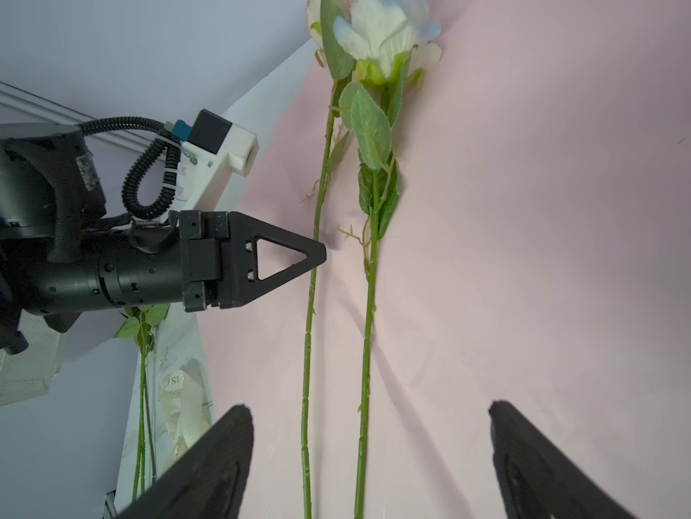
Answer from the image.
<question>From the camera, how far is pixel x=566, y=286?
[1] 14.5 cm [2] 8.2 cm [3] 25.4 cm [4] 4.7 cm</question>
<answer>[1] 14.5 cm</answer>
<question>Figure out whether pixel x=642, y=386 or pixel x=336, y=255 is nearer the camera.
[1] pixel x=336, y=255 [2] pixel x=642, y=386</question>
<answer>[2] pixel x=642, y=386</answer>
<question>Find the depth of pixel x=619, y=455.
[1] 12.4 cm [2] 26.1 cm [3] 55.0 cm</question>
<answer>[1] 12.4 cm</answer>
<question>How far does the camera sit from pixel x=84, y=52?
[1] 156.3 cm [2] 104.5 cm [3] 46.7 cm [4] 69.9 cm</question>
<answer>[3] 46.7 cm</answer>
<question>I want to know how far pixel x=571, y=42 is from the camera.
[1] 11.1 cm [2] 7.8 cm [3] 22.0 cm [4] 15.6 cm</question>
<answer>[4] 15.6 cm</answer>
